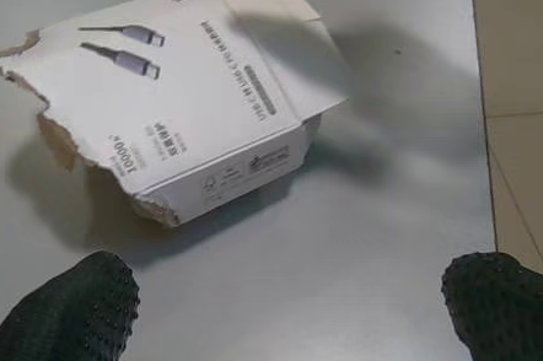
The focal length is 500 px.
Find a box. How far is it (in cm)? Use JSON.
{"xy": [173, 100], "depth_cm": 17.5}
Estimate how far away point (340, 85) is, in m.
0.193
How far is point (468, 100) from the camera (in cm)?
22.5
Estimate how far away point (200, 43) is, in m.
0.186
